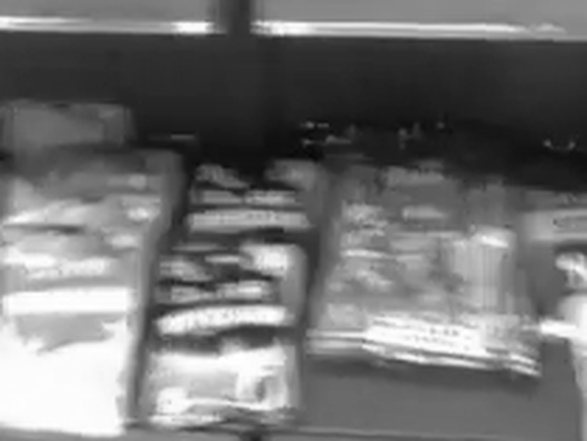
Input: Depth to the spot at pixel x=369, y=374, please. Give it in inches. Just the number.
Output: 26.9
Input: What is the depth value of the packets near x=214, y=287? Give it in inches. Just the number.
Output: 28.4
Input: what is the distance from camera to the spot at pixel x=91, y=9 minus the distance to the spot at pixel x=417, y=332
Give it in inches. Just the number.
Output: -12.2
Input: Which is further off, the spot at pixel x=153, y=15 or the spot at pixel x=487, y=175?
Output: spot at pixel x=487, y=175
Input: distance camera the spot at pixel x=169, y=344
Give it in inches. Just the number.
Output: 27.2
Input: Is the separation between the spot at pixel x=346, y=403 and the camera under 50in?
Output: Yes.
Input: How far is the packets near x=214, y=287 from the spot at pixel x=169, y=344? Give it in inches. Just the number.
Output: 2.3
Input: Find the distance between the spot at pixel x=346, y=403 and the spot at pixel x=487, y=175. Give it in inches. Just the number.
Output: 9.3
